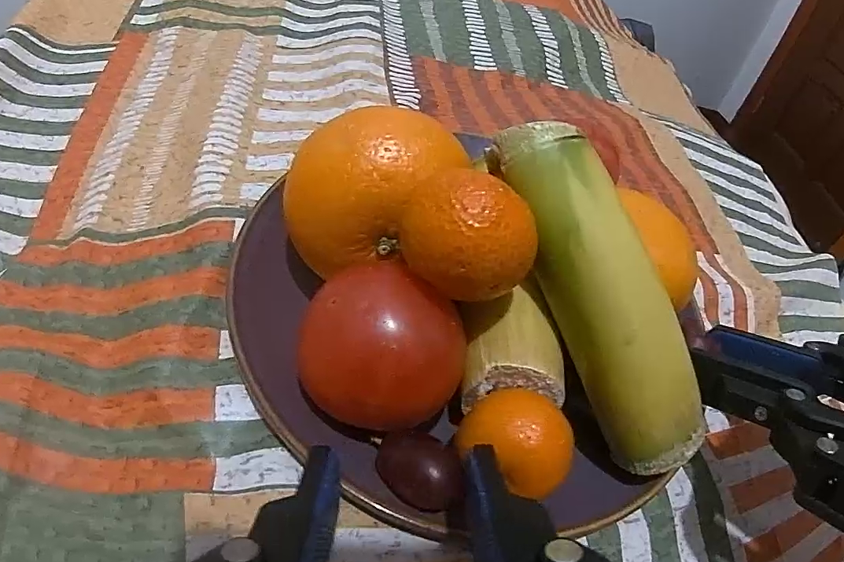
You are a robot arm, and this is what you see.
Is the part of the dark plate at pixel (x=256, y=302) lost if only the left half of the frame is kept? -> no
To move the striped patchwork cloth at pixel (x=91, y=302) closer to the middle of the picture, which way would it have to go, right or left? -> right
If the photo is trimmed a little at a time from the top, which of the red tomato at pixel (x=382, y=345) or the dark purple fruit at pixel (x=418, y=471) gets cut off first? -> the red tomato
